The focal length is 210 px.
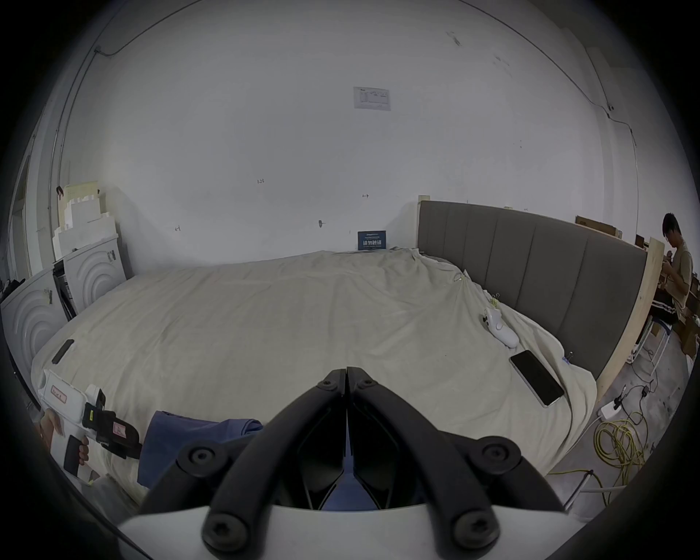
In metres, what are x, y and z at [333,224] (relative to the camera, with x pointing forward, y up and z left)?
(1.199, 0.335, 0.101)

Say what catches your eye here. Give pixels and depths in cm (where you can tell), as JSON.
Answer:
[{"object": "bed", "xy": [264, 311], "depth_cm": 58.7}, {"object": "shirt", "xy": [197, 439]}]

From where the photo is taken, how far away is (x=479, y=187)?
121.3cm

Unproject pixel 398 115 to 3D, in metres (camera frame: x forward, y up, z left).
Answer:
(0.982, 1.010, -0.293)

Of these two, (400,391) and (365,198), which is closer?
(400,391)

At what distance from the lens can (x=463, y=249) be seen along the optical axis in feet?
2.413

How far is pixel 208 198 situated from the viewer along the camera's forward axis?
1020 millimetres

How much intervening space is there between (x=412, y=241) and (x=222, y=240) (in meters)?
1.220

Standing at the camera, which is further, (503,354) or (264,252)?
(264,252)

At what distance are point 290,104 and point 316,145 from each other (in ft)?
1.057

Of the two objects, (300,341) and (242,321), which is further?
(242,321)

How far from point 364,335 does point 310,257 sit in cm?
73.8

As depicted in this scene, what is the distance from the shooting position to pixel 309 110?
3.015 feet

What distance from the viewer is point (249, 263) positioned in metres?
1.098

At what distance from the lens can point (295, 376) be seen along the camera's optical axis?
1.214 ft

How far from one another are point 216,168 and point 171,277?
0.697 m

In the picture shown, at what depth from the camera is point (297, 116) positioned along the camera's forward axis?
926mm

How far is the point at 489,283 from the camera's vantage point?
59.1 cm
